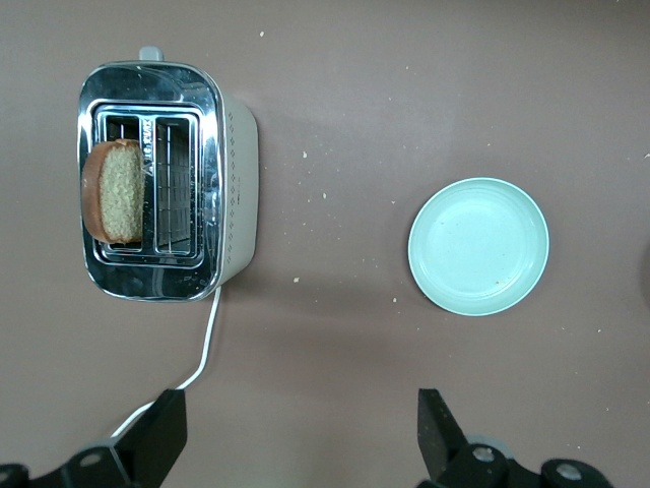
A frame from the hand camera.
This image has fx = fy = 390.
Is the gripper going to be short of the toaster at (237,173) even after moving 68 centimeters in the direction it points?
No

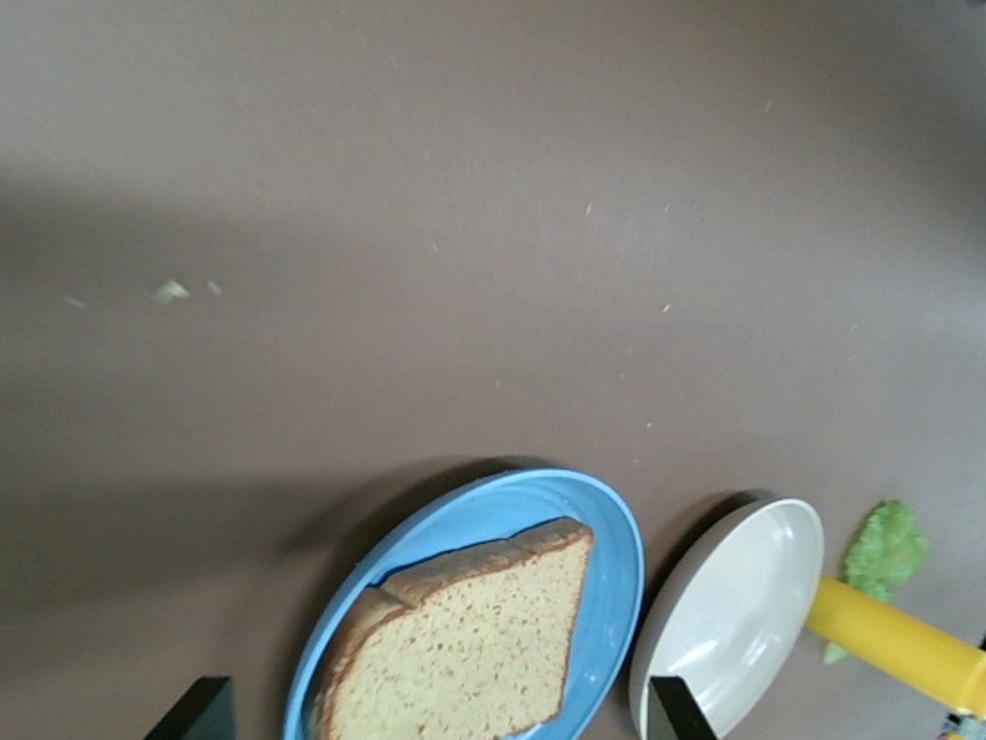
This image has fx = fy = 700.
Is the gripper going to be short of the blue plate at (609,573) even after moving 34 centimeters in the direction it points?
No

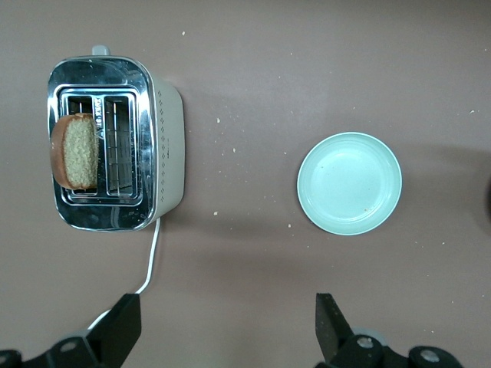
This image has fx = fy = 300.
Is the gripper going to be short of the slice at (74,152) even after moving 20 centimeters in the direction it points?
Yes

